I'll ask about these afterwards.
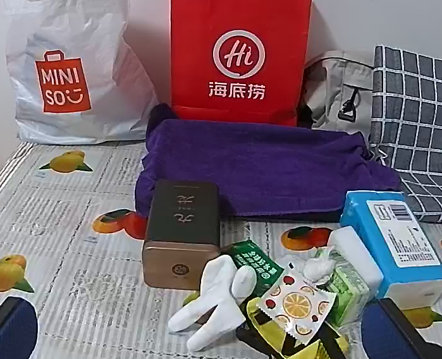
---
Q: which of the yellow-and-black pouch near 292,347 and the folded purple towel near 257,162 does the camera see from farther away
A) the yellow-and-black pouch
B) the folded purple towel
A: B
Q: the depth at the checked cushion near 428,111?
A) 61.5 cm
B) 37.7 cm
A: A
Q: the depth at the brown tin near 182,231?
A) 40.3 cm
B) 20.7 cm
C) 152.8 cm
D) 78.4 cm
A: A
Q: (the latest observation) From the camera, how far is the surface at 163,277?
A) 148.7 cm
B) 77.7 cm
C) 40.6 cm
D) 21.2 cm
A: C
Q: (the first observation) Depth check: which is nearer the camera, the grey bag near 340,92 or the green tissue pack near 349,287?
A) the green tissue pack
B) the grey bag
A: A
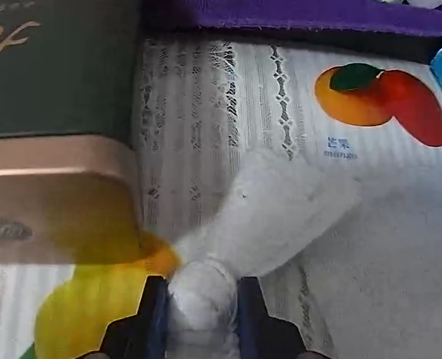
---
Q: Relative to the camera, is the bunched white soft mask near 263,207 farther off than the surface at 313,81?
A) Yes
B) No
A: B
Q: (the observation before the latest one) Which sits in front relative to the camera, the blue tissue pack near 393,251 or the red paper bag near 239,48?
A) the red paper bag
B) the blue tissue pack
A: B
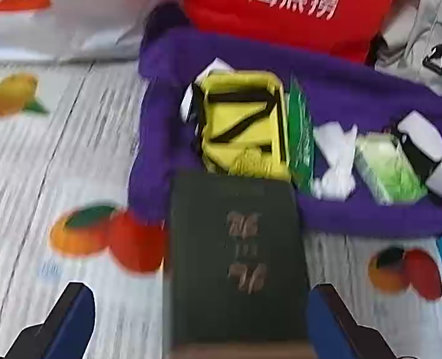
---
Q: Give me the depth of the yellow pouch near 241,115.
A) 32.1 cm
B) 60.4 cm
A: A
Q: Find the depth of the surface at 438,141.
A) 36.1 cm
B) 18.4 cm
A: A
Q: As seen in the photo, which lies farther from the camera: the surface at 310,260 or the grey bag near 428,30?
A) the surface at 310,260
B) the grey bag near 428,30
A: B
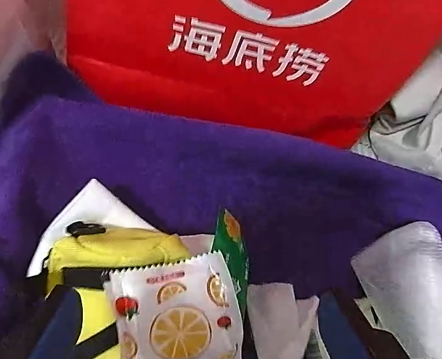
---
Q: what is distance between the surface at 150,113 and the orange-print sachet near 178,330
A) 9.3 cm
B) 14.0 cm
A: B
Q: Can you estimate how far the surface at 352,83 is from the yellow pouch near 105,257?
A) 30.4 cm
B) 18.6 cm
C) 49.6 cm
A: B
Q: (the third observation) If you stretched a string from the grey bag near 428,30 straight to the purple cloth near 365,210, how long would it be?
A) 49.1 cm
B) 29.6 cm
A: B
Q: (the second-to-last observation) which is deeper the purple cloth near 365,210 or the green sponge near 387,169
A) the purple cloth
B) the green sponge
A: B
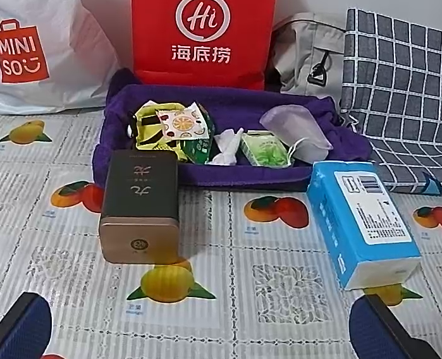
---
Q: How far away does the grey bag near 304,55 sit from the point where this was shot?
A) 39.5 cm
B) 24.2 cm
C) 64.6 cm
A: C
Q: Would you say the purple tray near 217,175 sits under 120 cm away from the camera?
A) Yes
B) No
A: A
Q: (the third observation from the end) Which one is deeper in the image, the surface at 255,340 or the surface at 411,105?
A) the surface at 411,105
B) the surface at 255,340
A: A
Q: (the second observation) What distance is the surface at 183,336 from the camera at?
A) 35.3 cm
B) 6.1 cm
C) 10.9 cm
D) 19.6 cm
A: C
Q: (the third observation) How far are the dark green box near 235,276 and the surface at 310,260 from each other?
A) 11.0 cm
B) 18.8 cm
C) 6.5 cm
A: A
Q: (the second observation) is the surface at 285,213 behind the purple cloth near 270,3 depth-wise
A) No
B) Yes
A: A
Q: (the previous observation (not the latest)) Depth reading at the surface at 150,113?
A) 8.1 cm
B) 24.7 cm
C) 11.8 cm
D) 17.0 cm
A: B
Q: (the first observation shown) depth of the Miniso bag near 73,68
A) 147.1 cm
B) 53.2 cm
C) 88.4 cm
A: B
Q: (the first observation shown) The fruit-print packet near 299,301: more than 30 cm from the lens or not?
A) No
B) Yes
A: B
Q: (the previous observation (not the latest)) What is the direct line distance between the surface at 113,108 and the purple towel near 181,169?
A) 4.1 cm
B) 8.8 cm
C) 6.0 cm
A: C
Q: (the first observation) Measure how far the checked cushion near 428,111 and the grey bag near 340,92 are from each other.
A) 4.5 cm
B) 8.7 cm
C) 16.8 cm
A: C
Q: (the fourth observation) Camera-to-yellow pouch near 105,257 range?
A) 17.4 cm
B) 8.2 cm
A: A
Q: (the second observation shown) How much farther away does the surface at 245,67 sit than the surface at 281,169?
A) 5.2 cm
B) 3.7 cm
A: B
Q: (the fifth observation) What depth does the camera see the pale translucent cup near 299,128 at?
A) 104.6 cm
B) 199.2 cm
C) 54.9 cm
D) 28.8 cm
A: C
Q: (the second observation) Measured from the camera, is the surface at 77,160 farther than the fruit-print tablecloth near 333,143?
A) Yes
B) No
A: B
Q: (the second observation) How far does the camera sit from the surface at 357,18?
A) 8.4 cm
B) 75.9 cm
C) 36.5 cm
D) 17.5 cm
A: D
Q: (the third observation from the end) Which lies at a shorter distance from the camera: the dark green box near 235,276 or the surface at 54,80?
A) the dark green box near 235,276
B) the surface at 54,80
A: A
